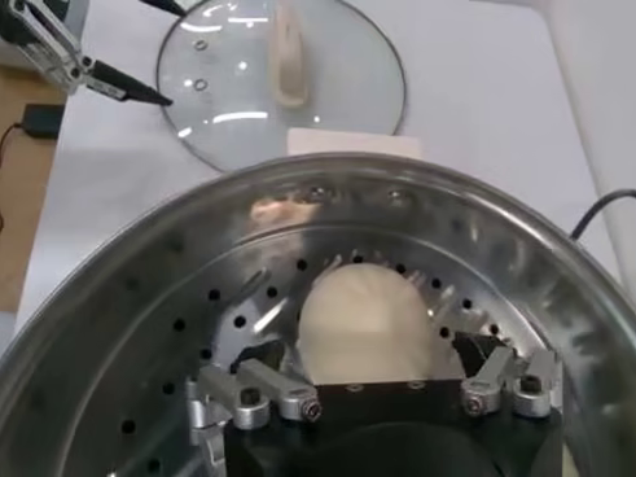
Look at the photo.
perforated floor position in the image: 162,375
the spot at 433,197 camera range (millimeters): 217
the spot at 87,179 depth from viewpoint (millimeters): 439
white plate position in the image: No white plate in view
